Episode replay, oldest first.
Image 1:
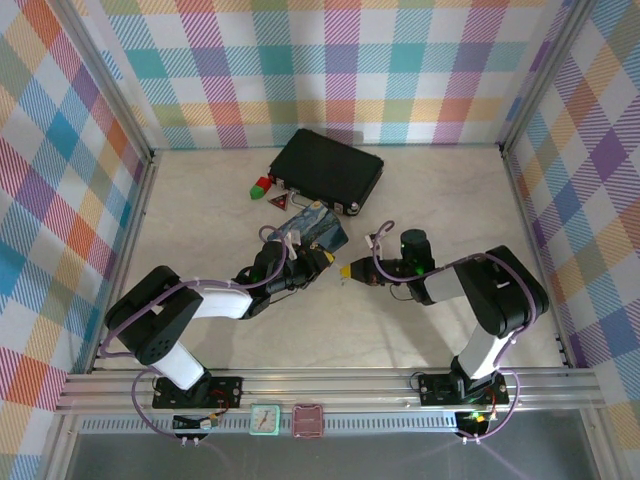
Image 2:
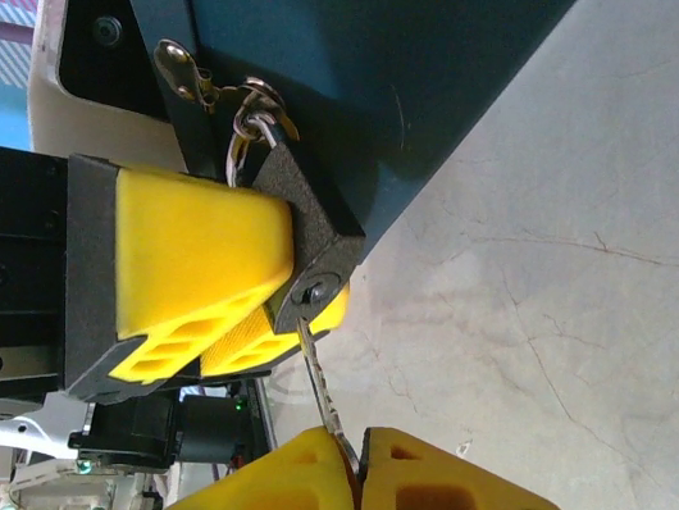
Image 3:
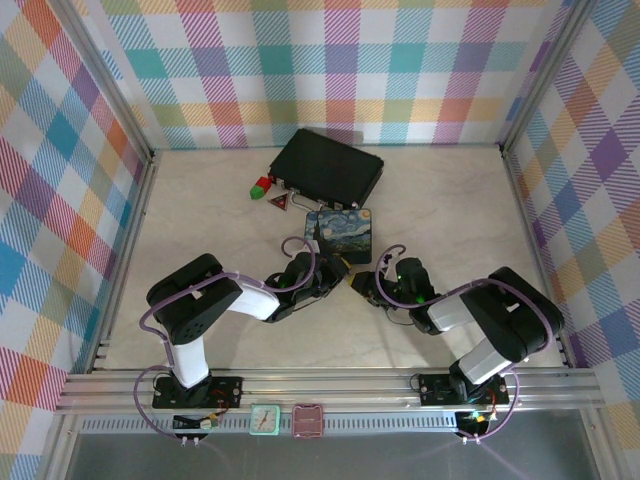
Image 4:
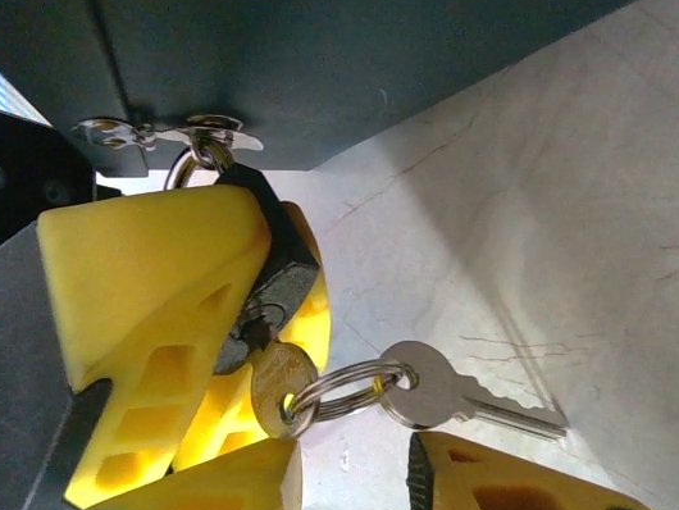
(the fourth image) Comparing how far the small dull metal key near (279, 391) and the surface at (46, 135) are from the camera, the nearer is the small dull metal key near (279, 391).
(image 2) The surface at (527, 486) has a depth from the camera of 6 inches.
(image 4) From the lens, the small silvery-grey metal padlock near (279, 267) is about 4 inches away.
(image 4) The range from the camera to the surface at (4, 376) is 3 inches.
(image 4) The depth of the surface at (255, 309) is 4 inches.
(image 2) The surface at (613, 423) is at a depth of 5 inches.
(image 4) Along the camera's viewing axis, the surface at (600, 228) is 4 inches out.
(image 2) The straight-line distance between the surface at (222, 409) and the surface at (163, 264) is 16 inches.
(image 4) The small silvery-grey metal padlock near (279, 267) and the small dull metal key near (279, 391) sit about 1 inch from each other.
